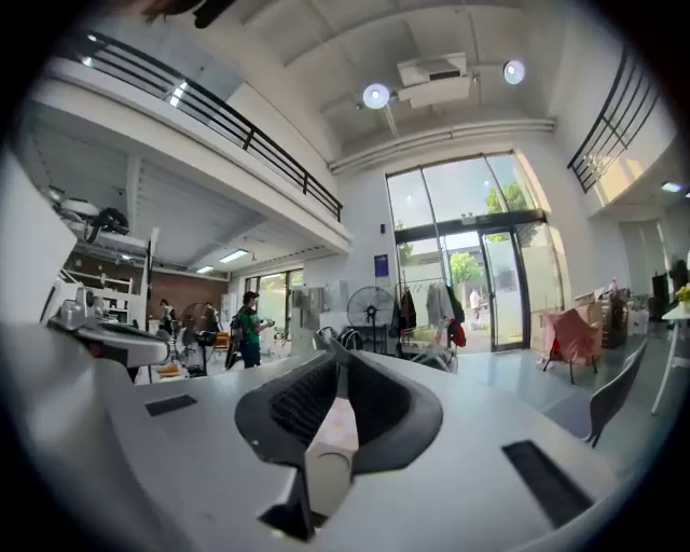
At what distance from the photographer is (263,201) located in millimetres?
1905

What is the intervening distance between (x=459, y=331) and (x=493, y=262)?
1.680m

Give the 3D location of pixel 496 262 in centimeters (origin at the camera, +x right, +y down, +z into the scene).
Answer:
(320.8, -23.6, 273.2)

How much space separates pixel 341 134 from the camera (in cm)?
407.4

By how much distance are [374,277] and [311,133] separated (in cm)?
397.4

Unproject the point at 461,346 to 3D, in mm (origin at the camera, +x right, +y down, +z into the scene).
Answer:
(2169, 1361, 2511)

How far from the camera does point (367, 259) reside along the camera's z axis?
3.811 metres

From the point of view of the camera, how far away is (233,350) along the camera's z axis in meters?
2.228

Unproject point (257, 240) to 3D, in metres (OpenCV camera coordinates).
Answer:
(-2.094, -0.776, 3.564)

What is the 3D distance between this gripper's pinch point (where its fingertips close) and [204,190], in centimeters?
287.9

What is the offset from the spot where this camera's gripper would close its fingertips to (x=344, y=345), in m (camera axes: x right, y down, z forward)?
(-0.004, 0.813, 1.761)

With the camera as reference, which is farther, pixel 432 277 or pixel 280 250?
pixel 280 250

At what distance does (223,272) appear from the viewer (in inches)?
236.30

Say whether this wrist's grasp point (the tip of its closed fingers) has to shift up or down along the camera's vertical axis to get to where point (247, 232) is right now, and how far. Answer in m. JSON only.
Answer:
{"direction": "up", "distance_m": 0.846}

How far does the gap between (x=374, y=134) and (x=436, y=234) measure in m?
3.585

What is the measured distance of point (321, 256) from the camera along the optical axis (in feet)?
14.455

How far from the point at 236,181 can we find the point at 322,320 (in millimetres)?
2958

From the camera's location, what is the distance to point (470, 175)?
311.4 centimetres

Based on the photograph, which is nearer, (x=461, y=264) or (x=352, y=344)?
(x=352, y=344)

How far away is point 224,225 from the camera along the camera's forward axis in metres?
2.800

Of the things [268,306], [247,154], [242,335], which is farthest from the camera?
[268,306]

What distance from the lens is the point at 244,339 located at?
7.563ft

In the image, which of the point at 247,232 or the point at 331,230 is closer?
the point at 247,232

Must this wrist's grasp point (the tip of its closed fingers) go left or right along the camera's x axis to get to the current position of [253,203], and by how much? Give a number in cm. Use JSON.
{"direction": "left", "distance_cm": 118.0}

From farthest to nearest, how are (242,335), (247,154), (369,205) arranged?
(369,205)
(242,335)
(247,154)

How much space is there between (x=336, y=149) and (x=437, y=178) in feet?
9.926

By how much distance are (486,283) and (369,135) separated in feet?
16.856
